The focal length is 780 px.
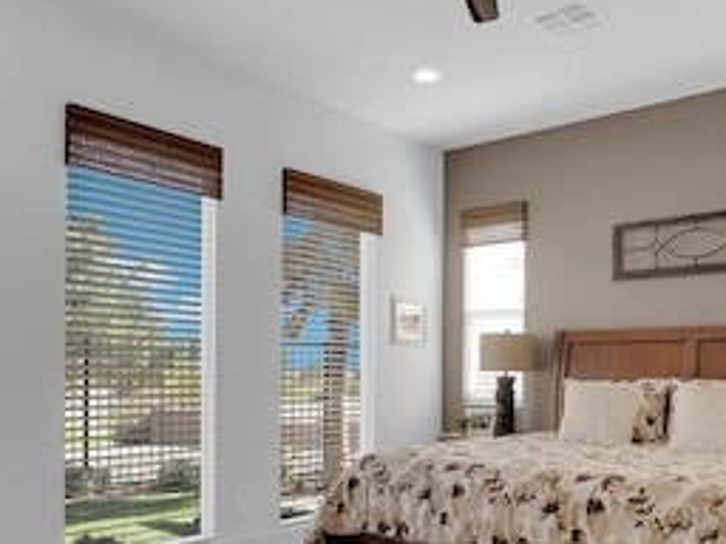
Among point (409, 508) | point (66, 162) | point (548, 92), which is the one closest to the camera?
point (409, 508)

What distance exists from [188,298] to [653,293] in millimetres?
2891

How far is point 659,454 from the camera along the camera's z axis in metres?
3.55

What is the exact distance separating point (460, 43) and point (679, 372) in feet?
7.61

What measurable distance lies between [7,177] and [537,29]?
2692 mm

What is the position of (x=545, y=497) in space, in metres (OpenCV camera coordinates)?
(0.71, 0.87, 2.87)

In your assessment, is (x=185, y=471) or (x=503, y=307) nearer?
(x=185, y=471)

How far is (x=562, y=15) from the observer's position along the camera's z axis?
4.03 metres

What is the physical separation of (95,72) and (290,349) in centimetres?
190

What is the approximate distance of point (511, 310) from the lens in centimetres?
576

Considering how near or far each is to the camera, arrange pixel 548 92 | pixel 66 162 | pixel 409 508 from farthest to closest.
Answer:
pixel 548 92
pixel 66 162
pixel 409 508

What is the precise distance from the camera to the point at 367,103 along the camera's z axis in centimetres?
542

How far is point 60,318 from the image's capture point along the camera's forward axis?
4015mm

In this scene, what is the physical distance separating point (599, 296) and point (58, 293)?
331 centimetres

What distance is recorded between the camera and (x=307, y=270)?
526 cm

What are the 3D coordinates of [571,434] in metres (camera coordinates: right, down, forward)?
(1.23, 0.96, 4.38)

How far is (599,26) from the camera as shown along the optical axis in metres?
4.12

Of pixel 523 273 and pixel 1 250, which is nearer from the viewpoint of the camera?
pixel 1 250

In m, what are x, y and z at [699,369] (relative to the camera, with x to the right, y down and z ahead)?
(2.07, 0.60, 4.55)

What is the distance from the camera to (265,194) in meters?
5.02

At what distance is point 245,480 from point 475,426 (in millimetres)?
1770

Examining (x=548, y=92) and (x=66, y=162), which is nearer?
(x=66, y=162)

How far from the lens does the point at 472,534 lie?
305 cm
